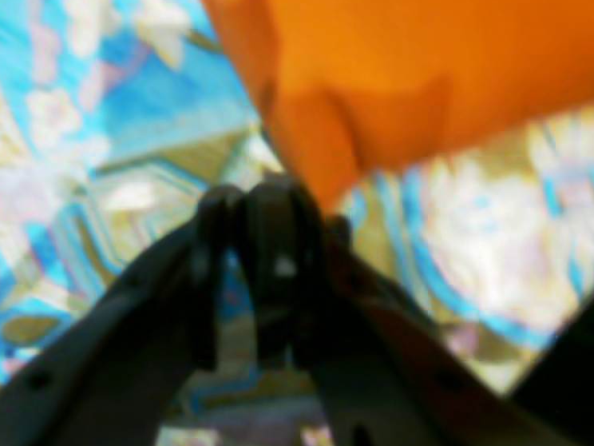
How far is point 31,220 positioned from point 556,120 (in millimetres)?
142

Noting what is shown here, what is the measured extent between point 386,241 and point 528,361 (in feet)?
0.191

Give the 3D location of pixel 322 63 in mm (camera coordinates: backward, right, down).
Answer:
(-110, 6, -39)

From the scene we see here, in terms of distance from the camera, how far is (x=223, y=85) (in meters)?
0.111

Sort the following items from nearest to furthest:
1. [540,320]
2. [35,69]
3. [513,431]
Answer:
1. [513,431]
2. [35,69]
3. [540,320]

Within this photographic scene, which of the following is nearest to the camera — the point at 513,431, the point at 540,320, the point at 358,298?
the point at 513,431

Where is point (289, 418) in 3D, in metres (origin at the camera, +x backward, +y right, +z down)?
(-0.135, -0.003, 0.062)

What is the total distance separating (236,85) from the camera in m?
0.111

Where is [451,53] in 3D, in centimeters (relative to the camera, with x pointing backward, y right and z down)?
(-11.2, 3.7, -4.1)

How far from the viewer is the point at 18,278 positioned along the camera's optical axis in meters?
0.119

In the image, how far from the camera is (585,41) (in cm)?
11.2

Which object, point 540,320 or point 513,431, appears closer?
point 513,431

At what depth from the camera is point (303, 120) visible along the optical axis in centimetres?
11.2

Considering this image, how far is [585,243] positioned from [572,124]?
3.3cm

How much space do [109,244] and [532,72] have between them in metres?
0.119

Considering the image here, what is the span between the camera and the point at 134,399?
0.075m

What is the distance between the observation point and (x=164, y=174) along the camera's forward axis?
0.378 feet

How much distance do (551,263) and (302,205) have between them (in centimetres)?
7.5

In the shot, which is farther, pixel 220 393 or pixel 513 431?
pixel 220 393

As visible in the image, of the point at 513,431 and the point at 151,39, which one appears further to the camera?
the point at 151,39

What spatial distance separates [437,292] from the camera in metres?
0.127

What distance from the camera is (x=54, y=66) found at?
0.349 feet

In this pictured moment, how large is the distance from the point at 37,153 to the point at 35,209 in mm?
16
